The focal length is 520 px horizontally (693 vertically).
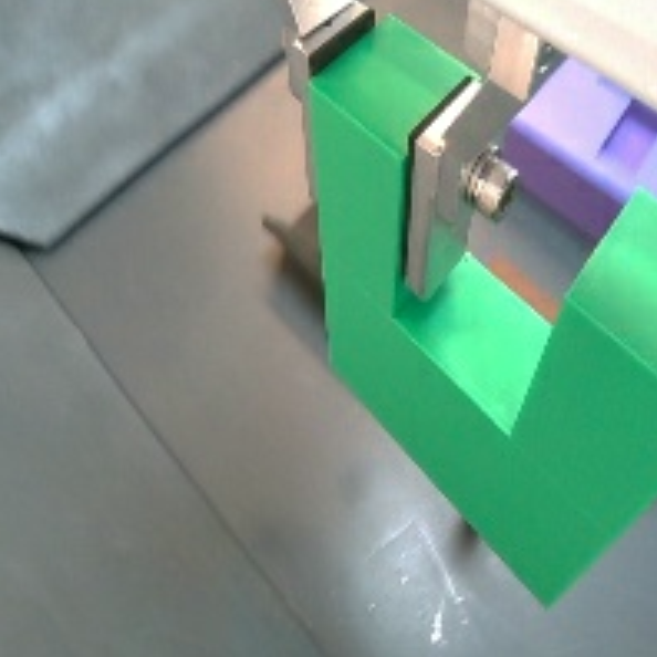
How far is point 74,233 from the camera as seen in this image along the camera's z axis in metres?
0.488

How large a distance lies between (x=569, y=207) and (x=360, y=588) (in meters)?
0.312

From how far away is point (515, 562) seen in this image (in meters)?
0.168

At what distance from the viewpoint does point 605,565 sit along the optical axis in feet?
1.133

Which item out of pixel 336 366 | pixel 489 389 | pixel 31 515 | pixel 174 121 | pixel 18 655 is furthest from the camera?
pixel 174 121

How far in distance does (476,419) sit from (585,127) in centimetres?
39.1

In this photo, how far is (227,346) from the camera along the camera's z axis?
0.430 metres

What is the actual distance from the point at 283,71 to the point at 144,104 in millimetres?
153

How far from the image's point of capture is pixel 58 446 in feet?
1.107

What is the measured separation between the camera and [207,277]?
460mm

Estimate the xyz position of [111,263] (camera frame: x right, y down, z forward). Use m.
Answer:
(-0.193, -0.043, 0.471)

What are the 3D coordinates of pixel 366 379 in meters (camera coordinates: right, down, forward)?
(0.014, 0.014, 0.184)

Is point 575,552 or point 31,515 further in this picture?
point 31,515

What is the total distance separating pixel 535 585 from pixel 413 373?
7.0cm

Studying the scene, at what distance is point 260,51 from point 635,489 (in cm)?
54.6

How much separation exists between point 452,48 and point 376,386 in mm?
494

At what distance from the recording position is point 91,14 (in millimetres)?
489

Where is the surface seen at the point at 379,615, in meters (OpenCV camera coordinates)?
(0.034, 0.142, 0.340)

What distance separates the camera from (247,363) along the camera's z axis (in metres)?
0.423

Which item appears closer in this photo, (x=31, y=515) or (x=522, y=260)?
(x=31, y=515)

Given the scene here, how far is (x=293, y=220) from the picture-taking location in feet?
1.589

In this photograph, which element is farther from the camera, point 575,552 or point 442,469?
point 442,469

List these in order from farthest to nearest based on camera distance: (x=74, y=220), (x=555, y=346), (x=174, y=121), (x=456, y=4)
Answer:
(x=456, y=4), (x=174, y=121), (x=74, y=220), (x=555, y=346)
